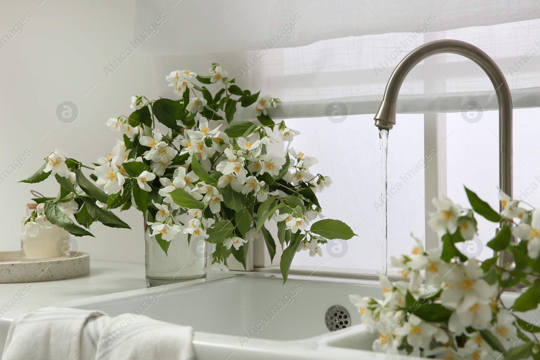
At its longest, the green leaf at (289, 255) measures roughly 7.8 cm.
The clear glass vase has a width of 9.7 cm.
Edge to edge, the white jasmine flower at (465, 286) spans 4.5 cm.
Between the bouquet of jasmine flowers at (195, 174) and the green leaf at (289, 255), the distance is 18.2 cm.
